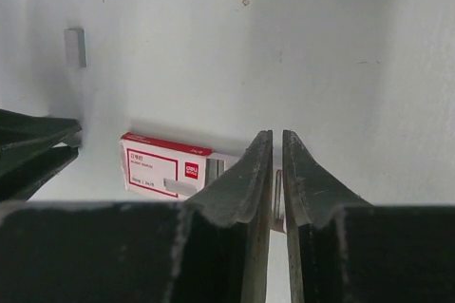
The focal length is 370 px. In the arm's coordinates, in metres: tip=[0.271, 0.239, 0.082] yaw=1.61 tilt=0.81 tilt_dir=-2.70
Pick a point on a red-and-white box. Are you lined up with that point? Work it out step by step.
Red-and-white box: at (162, 169)
Spot straight below the gripper: (321, 109)
Gap right in the picture ≈ -0.105 m
Gap up in the picture ≈ -0.046 m
Picture right, in the arm's axes = (cos(yaw), sin(yaw)) = (cos(1.61), sin(1.61)) = (-0.039, 0.999)
Picture up, in the arm's axes = (-sin(yaw), cos(yaw)) = (-0.999, -0.039)
Move = gap right * picture right + gap up * picture up = -0.105 * (-0.039, 0.999) + (-0.046) * (-0.999, -0.039) = (0.050, -0.103) m
New position = tip + move = (0.271, 0.239) + (0.050, -0.103) = (0.321, 0.136) m
Distance to move = sqrt(0.050^2 + (-0.103)^2) = 0.114 m
Lined up (within 0.02 m)? 0.114 >= 0.02, so no
